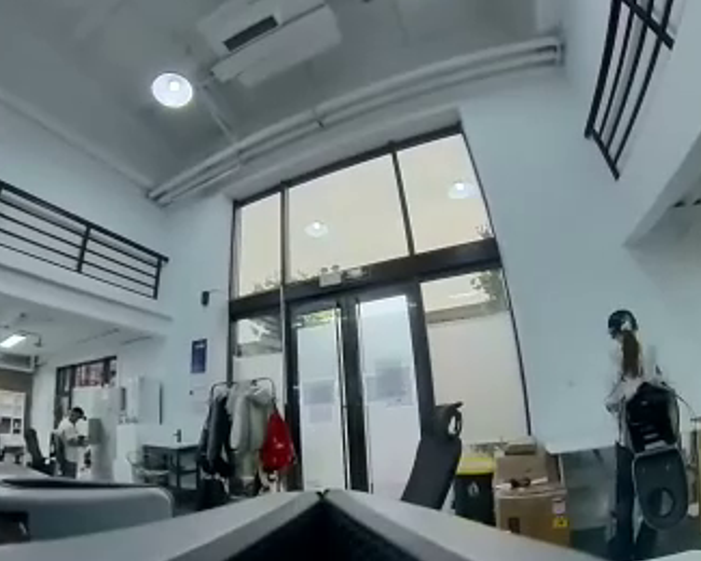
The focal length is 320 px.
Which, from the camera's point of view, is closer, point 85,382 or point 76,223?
point 76,223

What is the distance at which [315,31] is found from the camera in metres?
3.178

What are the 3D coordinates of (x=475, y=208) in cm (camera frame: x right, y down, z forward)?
(133.0, -78.6, 340.7)

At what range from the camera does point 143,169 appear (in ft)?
14.347

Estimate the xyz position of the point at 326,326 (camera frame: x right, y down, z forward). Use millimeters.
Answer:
(-265, 520, 3631)

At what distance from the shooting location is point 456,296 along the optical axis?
10.533 feet

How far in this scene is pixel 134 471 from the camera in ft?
9.677

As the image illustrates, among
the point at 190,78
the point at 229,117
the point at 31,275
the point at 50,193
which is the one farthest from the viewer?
the point at 229,117

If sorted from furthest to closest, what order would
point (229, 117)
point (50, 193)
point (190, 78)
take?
point (229, 117), point (190, 78), point (50, 193)

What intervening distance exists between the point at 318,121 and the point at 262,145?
819 millimetres

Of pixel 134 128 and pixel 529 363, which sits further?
pixel 134 128

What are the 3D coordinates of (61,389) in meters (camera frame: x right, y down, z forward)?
(-5.554, 1.930, 4.628)

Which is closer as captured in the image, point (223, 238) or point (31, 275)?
point (31, 275)

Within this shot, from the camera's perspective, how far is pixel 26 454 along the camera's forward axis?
3456 mm

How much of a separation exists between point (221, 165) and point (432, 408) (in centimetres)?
411.6

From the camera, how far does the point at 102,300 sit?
10.913 ft

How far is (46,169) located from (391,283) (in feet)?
14.505

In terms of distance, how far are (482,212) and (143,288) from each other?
14.628ft

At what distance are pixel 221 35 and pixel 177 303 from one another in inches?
132.16

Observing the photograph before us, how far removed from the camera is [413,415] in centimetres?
295.7

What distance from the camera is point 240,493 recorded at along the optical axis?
3148 millimetres

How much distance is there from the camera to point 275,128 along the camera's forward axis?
393.7cm

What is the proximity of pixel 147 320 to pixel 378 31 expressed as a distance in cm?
470.1
